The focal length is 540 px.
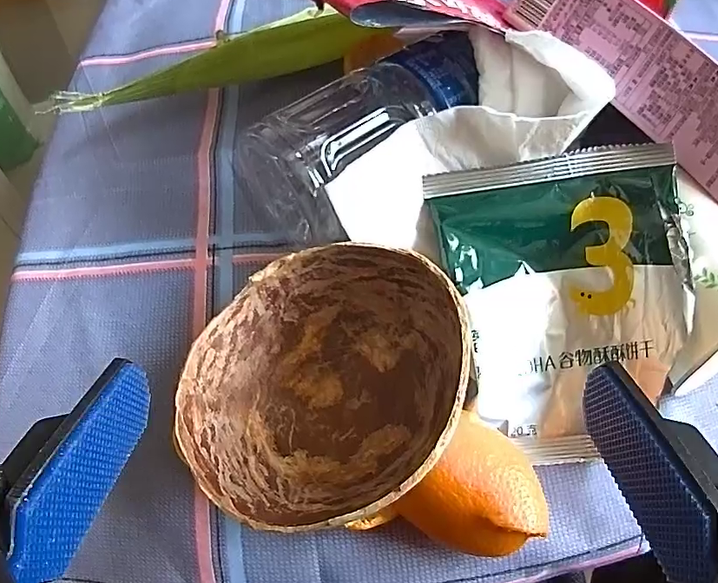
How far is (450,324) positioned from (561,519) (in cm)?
9.6

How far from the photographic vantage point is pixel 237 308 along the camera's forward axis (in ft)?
0.66

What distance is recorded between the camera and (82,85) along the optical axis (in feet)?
0.99

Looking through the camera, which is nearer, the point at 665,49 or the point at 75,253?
the point at 665,49

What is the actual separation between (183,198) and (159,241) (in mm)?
27

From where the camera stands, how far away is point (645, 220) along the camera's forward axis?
0.19 m

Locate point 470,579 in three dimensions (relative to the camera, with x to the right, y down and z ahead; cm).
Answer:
(4.1, 11.0, 17.8)

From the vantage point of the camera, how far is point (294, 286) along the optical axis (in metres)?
0.20

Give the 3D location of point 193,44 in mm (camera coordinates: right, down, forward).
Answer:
(-111, -160, 314)

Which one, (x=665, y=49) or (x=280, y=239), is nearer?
(x=665, y=49)

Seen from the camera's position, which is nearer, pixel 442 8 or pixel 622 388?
pixel 622 388

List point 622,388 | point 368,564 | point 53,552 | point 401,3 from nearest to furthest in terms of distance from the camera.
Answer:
point 53,552 < point 622,388 < point 401,3 < point 368,564

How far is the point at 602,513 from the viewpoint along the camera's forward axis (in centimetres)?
18.7

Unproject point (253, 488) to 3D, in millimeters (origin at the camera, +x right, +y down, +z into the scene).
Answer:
(-34, 65, 163)

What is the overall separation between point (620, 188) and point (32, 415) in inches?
10.67

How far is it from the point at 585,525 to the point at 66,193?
0.30m

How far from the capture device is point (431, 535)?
0.18 metres

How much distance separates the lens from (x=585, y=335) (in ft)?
0.65

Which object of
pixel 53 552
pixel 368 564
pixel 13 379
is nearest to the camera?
pixel 53 552

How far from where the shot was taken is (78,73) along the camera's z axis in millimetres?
306

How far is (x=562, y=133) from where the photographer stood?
183 mm

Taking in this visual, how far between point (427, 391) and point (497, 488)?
0.04m

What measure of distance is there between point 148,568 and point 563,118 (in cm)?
23.1
